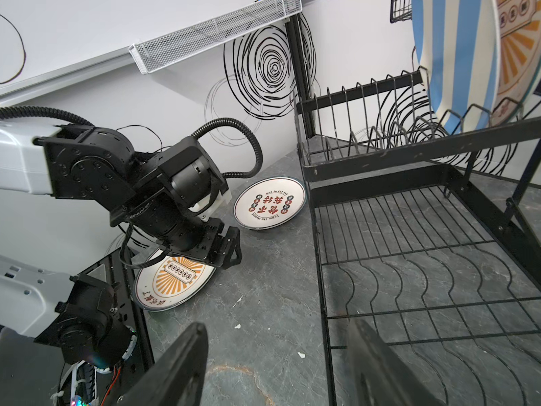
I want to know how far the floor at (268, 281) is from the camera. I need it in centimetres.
about 43.7 cm
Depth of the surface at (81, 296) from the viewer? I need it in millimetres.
about 337 mm
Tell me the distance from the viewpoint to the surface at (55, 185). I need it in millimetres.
about 232 mm
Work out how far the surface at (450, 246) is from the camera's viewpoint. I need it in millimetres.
about 353 mm
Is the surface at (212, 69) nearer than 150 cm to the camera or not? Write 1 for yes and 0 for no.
1
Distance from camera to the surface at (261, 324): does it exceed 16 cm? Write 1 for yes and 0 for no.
1
